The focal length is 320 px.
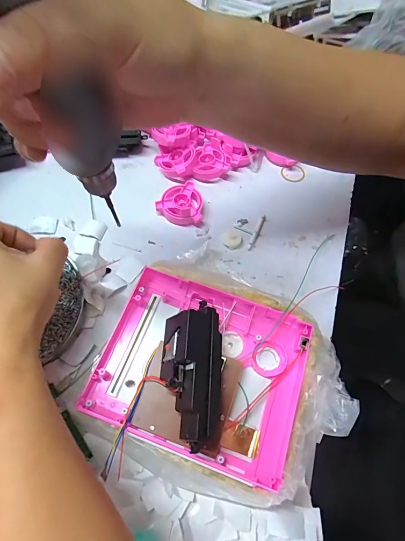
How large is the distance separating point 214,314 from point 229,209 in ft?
0.567

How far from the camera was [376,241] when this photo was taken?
864 millimetres

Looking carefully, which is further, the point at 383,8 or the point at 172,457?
the point at 383,8

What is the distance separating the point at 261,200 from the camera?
39.4 centimetres

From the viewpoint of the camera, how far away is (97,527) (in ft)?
0.476

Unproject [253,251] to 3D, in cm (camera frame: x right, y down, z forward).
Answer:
(5.8, -2.2, 36.2)

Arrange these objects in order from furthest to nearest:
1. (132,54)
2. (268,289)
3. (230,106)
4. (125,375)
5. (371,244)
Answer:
(371,244), (268,289), (125,375), (230,106), (132,54)

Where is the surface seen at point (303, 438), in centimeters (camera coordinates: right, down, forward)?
(7.9, 13.1, 24.8)

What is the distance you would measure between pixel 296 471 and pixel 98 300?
0.228 meters

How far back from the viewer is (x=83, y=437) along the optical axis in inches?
10.04

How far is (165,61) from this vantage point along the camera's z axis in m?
0.141

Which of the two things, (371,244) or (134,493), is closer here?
(134,493)

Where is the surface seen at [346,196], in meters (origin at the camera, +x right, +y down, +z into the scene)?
(0.184, -0.094, 0.406)

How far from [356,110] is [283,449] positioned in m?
0.258

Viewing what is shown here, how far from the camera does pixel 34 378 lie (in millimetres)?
178

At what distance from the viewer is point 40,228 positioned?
1.176 ft

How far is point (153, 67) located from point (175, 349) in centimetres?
18.5

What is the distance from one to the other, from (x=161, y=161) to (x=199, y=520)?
367mm

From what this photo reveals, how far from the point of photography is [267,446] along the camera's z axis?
248 millimetres

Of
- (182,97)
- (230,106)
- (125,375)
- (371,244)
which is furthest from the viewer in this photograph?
(371,244)

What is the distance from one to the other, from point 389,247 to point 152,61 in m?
0.894

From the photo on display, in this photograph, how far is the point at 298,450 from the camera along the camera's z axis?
0.804 ft

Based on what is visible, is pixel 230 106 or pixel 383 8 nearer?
pixel 230 106
